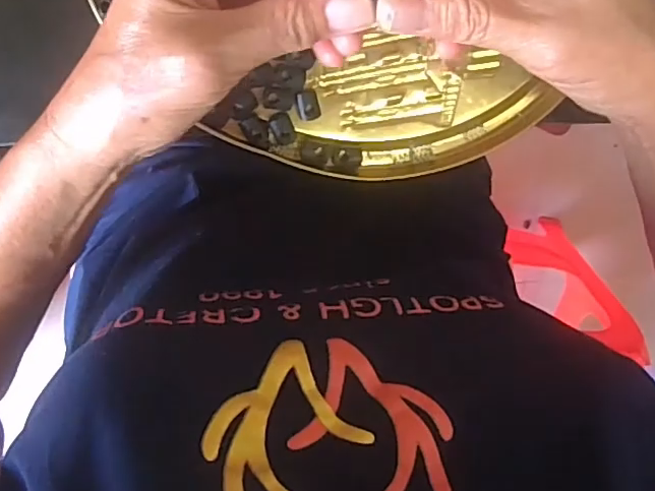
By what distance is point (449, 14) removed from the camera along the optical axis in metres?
0.20

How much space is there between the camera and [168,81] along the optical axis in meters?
0.21

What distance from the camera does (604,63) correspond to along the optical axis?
0.19 metres

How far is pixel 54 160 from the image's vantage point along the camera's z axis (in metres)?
0.23

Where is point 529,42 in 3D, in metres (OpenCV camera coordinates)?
(0.070, -0.067, 0.197)

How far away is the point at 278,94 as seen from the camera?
30.2 centimetres

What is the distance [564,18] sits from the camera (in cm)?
18.8

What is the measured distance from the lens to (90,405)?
0.20 m

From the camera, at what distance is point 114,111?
0.21 metres

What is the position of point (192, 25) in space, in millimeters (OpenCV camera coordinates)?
(-46, -75, 201)

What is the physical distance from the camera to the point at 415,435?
204mm
